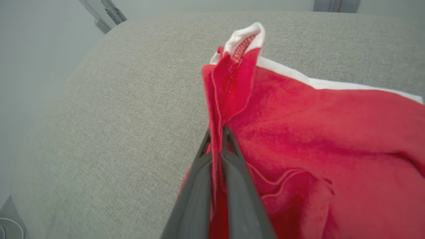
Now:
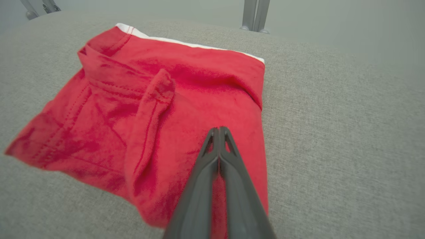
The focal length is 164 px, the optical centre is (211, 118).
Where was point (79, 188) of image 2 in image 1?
out of view
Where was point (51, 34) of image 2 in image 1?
[128, 58]
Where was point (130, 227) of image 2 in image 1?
out of view
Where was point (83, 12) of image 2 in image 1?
[148, 24]
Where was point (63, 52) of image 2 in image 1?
[146, 82]
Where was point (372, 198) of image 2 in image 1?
out of view
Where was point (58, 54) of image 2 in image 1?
[142, 85]
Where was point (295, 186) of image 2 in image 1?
out of view
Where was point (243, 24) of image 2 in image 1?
out of view
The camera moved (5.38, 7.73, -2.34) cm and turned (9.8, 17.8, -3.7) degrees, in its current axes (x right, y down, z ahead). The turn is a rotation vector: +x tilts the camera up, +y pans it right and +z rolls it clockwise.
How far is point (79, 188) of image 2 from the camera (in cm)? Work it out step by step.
Same point in image 1: out of view, so can't triangulate
Depth ~ 12.9 cm
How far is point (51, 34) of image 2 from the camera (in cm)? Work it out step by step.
Same point in image 1: (128, 58)
Lens distortion: too large to triangulate
Depth ~ 28.8 cm
